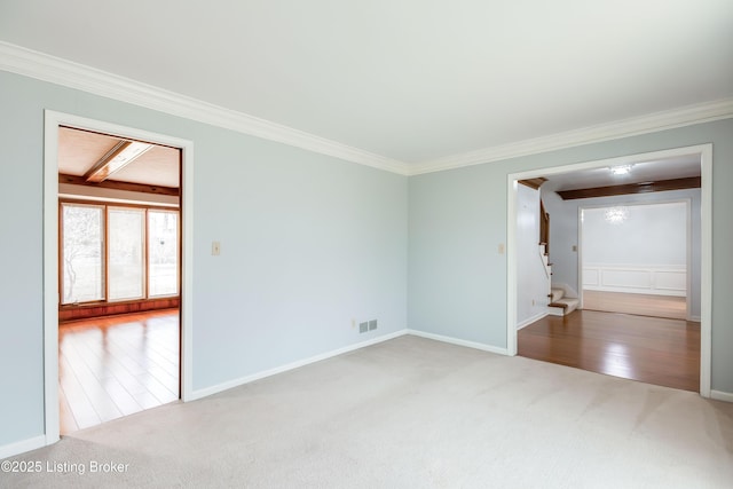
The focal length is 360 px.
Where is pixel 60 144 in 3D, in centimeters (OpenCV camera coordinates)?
(-361, -117, 420)

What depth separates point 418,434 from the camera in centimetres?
246

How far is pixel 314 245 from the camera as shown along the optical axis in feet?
13.2

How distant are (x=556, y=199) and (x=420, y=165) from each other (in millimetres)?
4271

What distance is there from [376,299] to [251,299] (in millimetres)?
1867

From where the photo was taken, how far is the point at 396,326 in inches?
202

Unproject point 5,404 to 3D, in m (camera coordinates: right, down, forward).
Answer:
(-2.23, 0.99, 2.20)

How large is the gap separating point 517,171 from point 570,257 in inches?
172

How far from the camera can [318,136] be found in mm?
3930

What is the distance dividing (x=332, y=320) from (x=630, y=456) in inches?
115

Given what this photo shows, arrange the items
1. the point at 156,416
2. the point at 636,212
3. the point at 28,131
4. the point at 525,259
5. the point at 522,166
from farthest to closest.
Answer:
1. the point at 636,212
2. the point at 525,259
3. the point at 522,166
4. the point at 156,416
5. the point at 28,131

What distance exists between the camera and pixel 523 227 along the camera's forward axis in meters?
5.65

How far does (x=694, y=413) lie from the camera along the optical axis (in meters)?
2.77

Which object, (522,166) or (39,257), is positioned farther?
(522,166)

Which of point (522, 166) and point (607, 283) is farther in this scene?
point (607, 283)

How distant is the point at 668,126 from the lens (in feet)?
10.6

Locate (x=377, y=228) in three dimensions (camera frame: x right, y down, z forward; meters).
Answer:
(0.15, -0.22, 4.83)

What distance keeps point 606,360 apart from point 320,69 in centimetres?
434

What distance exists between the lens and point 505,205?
168 inches

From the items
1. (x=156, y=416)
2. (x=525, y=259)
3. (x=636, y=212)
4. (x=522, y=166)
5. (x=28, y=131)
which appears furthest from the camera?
(x=636, y=212)

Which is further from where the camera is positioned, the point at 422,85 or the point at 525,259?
the point at 525,259

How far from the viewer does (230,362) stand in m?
3.28

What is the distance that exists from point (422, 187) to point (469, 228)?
0.95m
